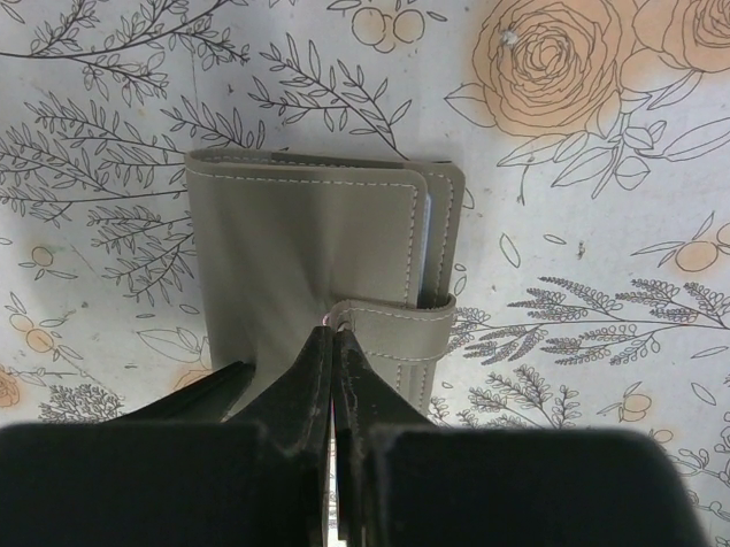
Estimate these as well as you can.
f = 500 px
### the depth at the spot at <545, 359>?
about 179 mm

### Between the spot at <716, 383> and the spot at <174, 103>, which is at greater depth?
the spot at <716, 383>

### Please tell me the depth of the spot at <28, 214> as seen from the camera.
about 167 mm

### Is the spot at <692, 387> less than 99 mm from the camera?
no

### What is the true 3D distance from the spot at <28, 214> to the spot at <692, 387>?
about 242 mm

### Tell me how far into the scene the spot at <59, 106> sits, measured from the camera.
about 148 mm

